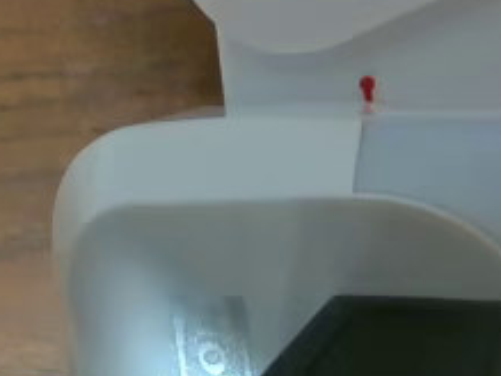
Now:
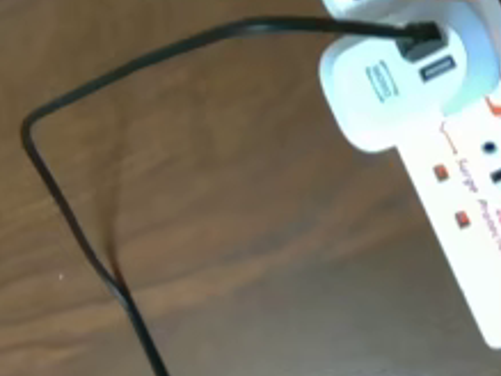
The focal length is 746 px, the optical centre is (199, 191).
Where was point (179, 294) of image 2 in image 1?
out of view
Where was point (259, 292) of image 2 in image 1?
out of view
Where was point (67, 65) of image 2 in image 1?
out of view
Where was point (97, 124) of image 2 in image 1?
out of view
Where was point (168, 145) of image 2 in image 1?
out of view
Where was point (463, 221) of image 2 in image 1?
out of view
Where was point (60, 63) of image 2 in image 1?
out of view
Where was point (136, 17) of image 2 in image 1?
out of view
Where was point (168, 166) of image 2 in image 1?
out of view
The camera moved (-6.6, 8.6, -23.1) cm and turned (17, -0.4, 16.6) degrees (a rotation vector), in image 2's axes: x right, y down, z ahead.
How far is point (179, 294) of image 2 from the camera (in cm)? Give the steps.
Same point in image 1: out of view, so can't triangulate
Estimated depth ≈ 40.4 cm
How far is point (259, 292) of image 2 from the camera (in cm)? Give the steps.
Same point in image 1: out of view, so can't triangulate
Estimated depth ≈ 38.8 cm
